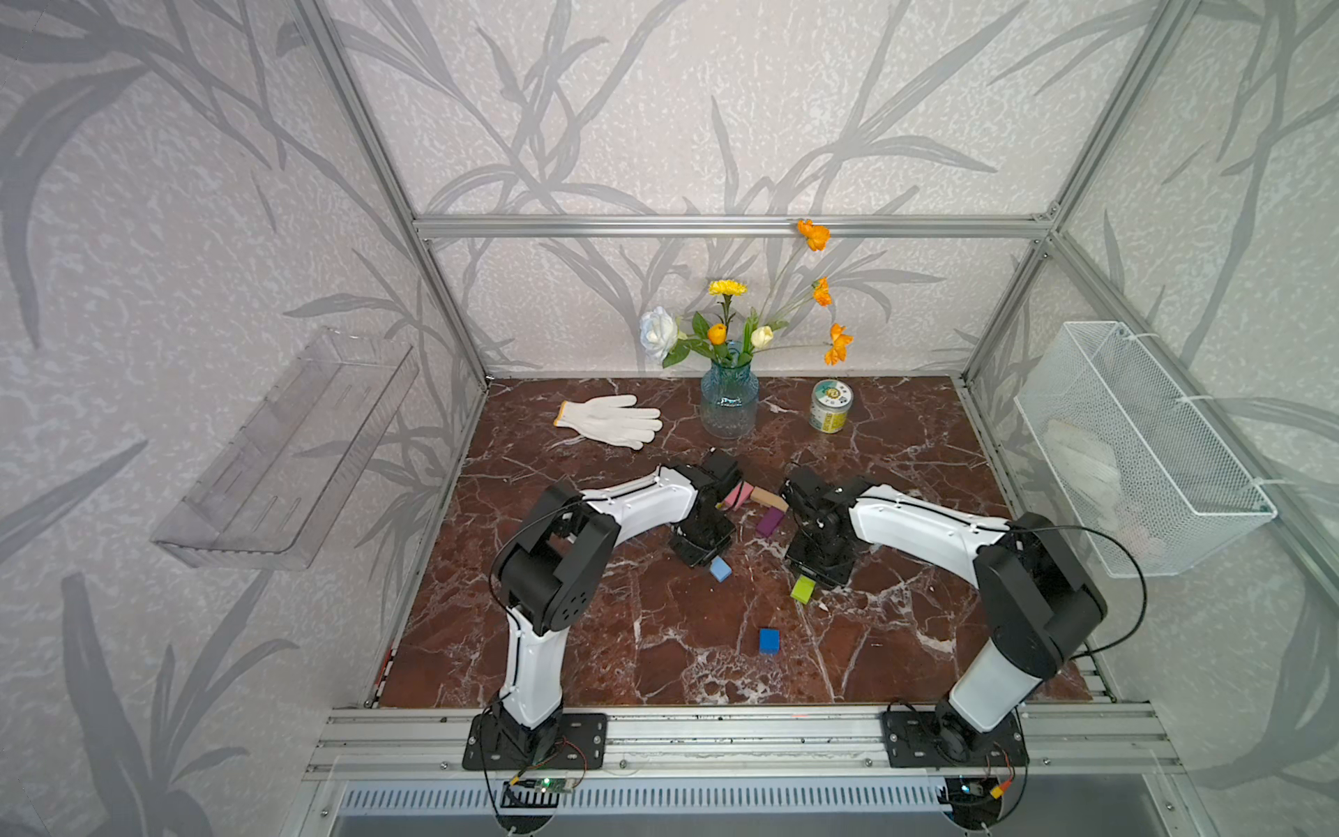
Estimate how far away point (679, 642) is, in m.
0.849
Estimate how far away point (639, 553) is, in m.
0.948
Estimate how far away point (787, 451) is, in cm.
110.0
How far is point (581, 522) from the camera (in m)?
0.555
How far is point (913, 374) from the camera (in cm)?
125.6
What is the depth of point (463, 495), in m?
1.027
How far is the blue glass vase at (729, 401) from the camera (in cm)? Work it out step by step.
Real size ≈ 11.4 cm
Edge pixels: (701, 401), (757, 401)
Size in the image = 757 − 701 = 56 px
Focal length ≈ 510 px
Depth = focal length × real size / size in the image = 510 × 11.4 / 56 = 103.8 cm
